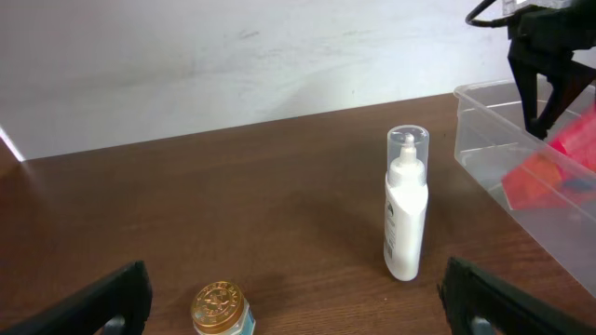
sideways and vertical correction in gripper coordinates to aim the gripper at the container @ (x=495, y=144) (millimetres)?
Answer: Right: 215 millimetres, down: 48 millimetres.
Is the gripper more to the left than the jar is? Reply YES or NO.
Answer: NO.
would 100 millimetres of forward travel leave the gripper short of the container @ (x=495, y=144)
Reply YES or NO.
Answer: YES.
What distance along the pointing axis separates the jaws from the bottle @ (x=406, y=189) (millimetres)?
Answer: ~125 millimetres.
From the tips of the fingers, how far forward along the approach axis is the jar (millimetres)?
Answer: ~82 millimetres.
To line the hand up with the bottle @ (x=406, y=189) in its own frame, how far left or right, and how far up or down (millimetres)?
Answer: Right: 81 millimetres, down: 41 millimetres.
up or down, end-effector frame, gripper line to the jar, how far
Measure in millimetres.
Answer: Down: 117 millimetres.
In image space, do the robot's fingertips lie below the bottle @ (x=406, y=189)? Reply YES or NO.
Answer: YES.
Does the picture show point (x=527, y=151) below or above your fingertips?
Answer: Above.
